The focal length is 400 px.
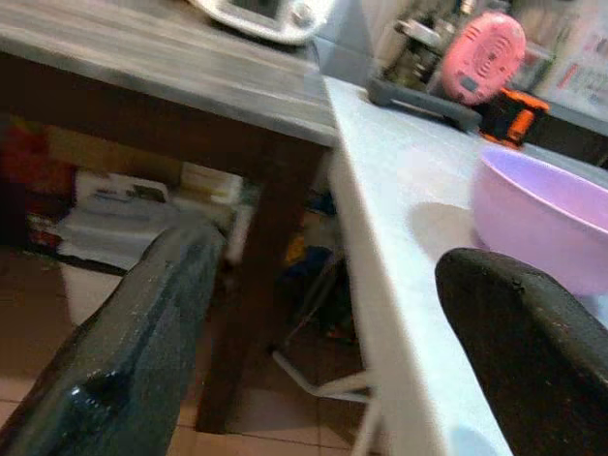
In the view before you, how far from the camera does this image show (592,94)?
757mm

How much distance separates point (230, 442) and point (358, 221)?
714 mm

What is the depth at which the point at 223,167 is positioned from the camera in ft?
1.528

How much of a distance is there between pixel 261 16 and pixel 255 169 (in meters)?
0.393

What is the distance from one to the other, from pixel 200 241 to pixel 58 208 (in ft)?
3.601

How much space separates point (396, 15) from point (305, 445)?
1041 mm

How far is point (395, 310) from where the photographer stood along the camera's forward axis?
0.718ft

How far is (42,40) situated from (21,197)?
74.8 cm

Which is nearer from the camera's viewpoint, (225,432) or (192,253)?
(192,253)

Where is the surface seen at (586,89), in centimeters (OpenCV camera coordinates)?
(54.5, -26.7, 75.1)

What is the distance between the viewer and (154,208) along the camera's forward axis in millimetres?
924

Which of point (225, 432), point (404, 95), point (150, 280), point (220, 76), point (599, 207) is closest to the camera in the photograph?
point (150, 280)

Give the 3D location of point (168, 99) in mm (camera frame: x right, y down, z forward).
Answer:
(-139, -133, 407)

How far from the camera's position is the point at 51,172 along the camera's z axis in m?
0.953

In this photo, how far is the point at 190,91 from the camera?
0.405 metres

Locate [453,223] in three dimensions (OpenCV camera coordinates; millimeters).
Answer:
(129, -4, 338)

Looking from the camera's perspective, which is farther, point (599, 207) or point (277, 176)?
point (277, 176)

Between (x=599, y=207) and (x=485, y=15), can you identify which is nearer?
(x=599, y=207)

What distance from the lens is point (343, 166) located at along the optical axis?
15.65 inches

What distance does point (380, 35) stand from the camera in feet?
3.291

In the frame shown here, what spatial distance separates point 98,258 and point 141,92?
0.529m

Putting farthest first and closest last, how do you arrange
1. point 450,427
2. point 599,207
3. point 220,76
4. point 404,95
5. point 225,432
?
1. point 225,432
2. point 404,95
3. point 220,76
4. point 599,207
5. point 450,427

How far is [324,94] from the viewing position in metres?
0.567
